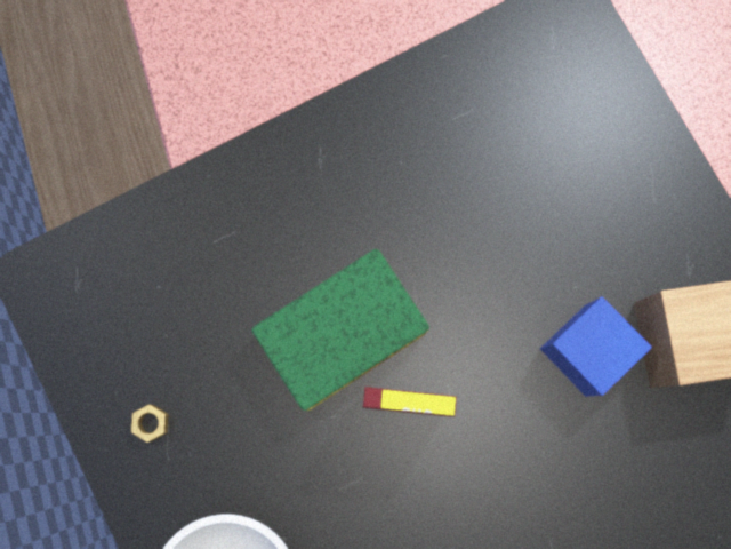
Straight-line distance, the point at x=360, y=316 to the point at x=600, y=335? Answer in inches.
5.5
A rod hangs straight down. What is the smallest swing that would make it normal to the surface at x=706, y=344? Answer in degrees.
0
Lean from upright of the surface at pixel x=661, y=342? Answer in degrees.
0
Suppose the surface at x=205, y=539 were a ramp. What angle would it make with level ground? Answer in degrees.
60
